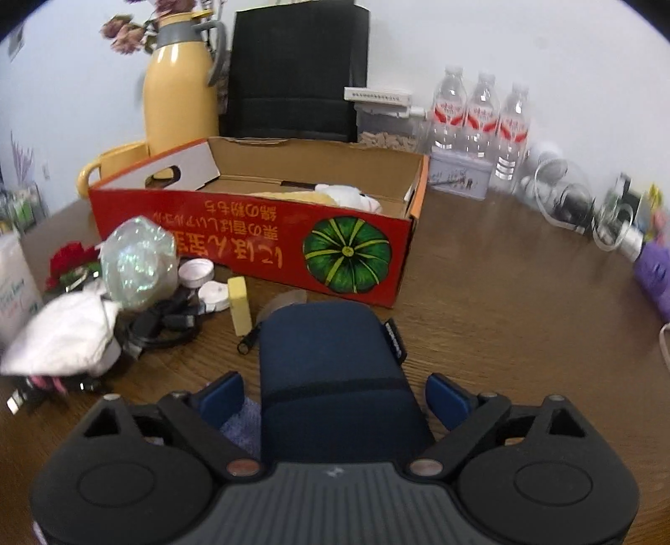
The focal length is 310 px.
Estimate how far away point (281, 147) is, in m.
0.385
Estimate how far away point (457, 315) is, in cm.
22.1
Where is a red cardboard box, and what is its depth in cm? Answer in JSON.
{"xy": [345, 252], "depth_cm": 19.9}
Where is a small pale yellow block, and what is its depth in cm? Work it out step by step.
Position in the image: (240, 313)
Edge pixels: (234, 277), (244, 335)
Size in pixels = √((244 − 234)² + (335 − 277)²) = 59 px
Real size ≈ 3.7 cm
Depth = focal length × real size / size in pixels = 310 × 3.7 / 59 = 19.4 cm
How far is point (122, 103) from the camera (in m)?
0.648
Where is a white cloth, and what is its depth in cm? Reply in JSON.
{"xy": [80, 324], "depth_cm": 14.0}
